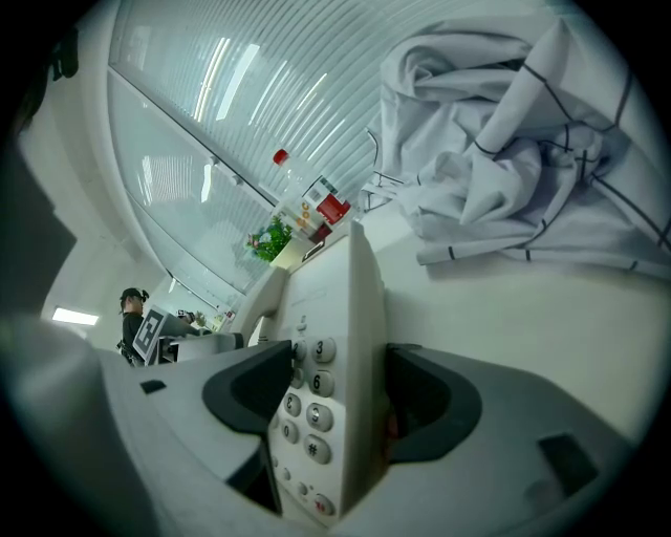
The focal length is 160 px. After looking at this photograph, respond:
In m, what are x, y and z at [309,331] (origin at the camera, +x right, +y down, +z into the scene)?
(-0.017, 0.043, 0.098)

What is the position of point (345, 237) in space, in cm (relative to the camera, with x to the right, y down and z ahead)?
(0.6, -2.1, 11.3)

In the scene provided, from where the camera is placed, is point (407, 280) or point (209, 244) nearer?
point (407, 280)

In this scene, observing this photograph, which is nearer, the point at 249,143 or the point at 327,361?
the point at 327,361

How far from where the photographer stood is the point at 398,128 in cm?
16.5

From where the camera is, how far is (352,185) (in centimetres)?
36.9

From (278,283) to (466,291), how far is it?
153 mm

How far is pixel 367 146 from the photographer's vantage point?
0.949 ft

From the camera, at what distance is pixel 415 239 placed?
0.160 metres

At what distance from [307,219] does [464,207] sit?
0.305 metres

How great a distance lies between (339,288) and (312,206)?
270 mm

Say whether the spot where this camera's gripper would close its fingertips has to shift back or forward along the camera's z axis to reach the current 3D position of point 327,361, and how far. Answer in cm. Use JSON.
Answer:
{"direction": "back", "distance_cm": 3.2}

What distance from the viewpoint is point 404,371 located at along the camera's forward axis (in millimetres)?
65

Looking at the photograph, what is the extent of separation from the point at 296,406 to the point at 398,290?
0.121 metres

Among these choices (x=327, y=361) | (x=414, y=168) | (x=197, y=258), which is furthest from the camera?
(x=197, y=258)

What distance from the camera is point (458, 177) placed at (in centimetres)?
9.7

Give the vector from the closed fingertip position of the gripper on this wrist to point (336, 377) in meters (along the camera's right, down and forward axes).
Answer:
(0.007, 0.001, -0.038)

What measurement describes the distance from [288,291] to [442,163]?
0.161 m

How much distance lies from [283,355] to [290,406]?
0.036m

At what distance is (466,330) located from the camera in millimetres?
75

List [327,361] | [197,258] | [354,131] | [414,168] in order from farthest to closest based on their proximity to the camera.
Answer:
[197,258] > [354,131] > [414,168] > [327,361]

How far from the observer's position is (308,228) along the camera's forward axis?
1.197 feet

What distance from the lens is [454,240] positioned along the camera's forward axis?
0.337 ft

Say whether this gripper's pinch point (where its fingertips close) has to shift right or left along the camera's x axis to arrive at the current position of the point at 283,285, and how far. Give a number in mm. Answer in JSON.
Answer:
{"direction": "left", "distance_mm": 43}

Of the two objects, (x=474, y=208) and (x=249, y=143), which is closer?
(x=474, y=208)

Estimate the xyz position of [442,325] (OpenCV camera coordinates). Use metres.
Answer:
(0.070, 0.039, 0.089)

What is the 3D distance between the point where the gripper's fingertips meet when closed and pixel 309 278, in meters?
0.048
